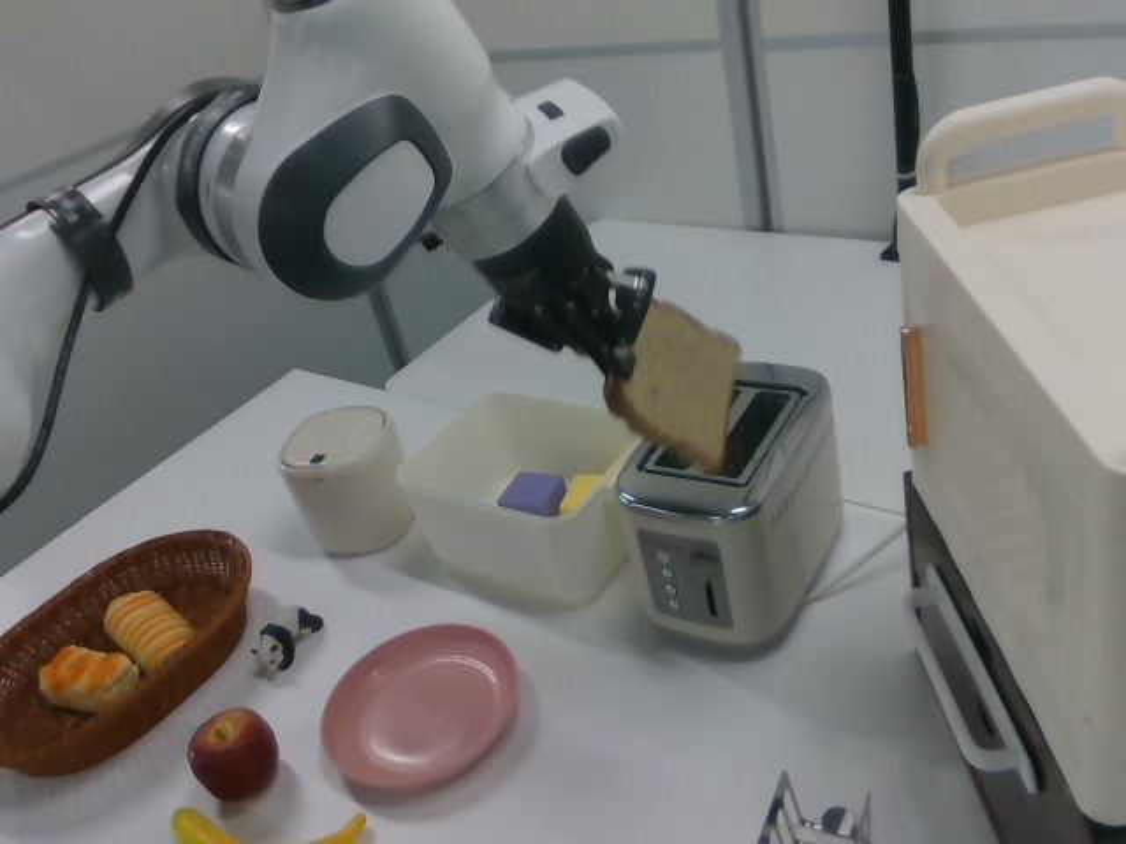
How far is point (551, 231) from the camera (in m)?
0.66
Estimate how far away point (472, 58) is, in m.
0.57
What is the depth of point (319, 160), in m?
0.53
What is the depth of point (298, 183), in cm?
52.5
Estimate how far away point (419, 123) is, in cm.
55.3
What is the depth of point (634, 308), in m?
0.71
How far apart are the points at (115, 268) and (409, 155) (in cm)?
18.1
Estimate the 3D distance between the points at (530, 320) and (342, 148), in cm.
26.0
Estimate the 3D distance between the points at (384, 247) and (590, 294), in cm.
19.0
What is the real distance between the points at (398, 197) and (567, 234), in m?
0.15
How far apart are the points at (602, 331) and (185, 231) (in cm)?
28.1
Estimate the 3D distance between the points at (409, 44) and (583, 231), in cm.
18.5
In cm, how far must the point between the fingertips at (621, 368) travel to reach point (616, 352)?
3.3
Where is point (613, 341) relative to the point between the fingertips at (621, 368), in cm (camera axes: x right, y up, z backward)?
-0.9, 1.7, 4.4
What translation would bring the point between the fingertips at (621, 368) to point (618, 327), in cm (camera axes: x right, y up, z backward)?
-0.5, 2.6, 5.2
